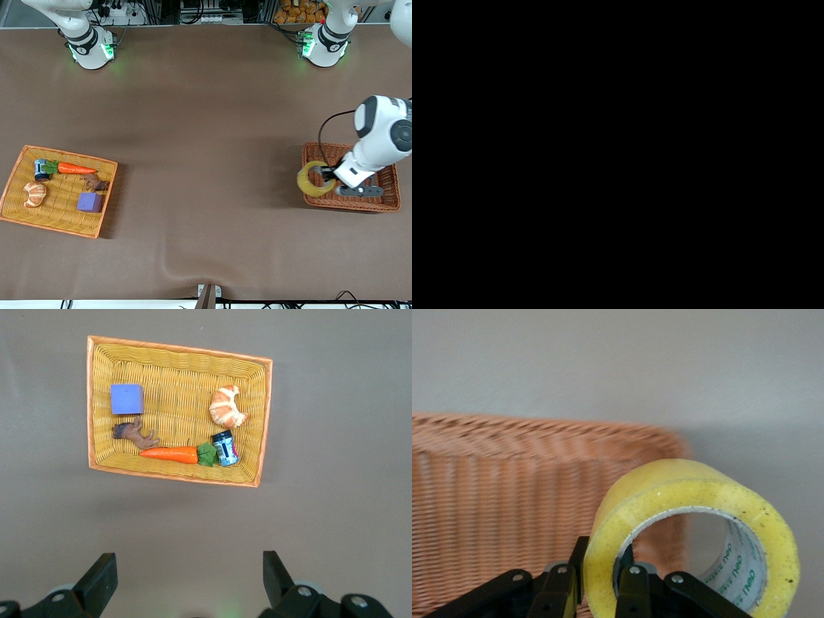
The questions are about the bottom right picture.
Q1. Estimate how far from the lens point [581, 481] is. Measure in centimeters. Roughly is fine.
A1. Roughly 27 centimeters

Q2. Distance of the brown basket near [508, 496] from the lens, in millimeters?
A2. Roughly 270 millimeters

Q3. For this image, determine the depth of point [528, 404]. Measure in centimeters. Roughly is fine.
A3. Roughly 26 centimeters

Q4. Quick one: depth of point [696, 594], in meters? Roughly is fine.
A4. Roughly 0.10 meters

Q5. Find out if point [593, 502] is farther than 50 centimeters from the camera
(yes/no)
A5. No

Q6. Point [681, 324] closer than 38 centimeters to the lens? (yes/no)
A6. Yes

